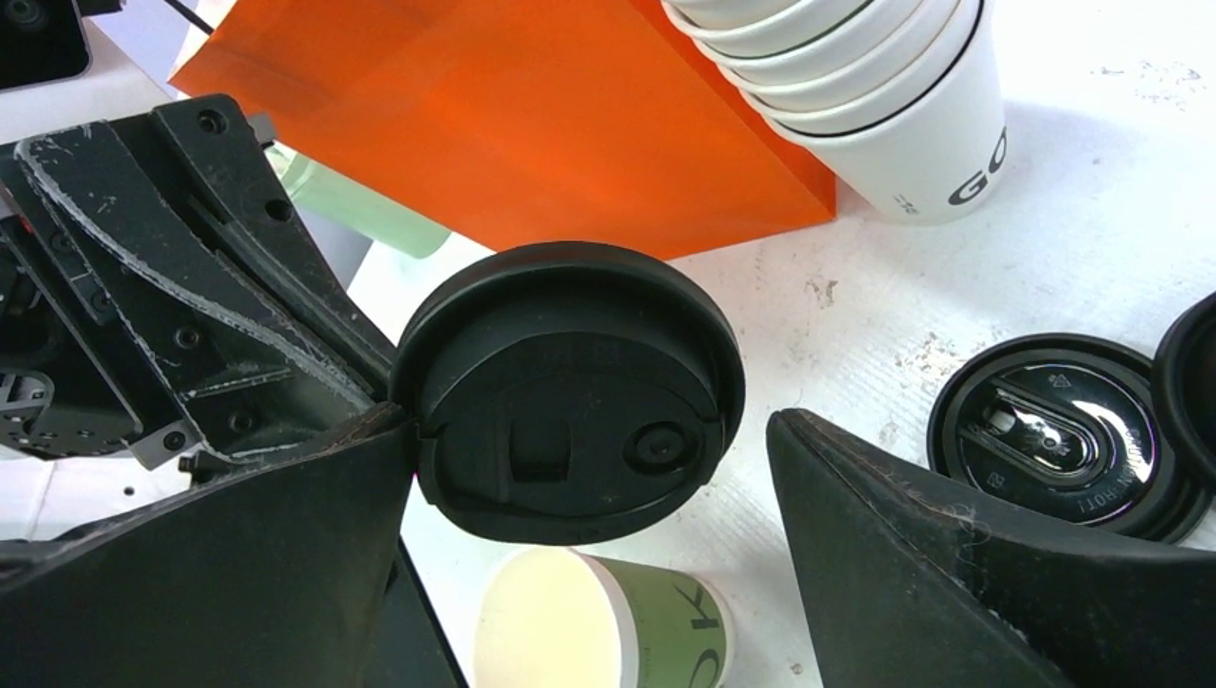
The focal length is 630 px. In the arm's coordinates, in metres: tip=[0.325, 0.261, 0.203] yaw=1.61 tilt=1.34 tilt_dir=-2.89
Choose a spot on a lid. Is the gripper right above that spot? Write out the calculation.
Lid: pixel (568, 383)
Where the gripper would land: (590, 419)
Offset right in the picture ≈ 0.011 m, ignoring height (the point only appears left of the landing spot because of the viewpoint)
Offset up in the picture ≈ 0.002 m
Picture right, in the arm's axes = (cos(yaw), sin(yaw)) = (cos(1.61), sin(1.61)) = (-0.039, 0.999)
Picture up, in the arm's axes = (-sin(yaw), cos(yaw)) = (-0.999, -0.039)
Move = offset right * picture right + offset up * picture up = 0.011 * (-0.039, 0.999) + 0.002 * (-0.999, -0.039) = (-0.002, 0.011) m
New position = tip + move = (0.325, 0.261) + (-0.002, 0.011) = (0.323, 0.272) m
Distance to move = sqrt((-0.002)^2 + 0.011^2) = 0.011 m
Lined up (within 0.02 m)? 0.011 < 0.02, so yes
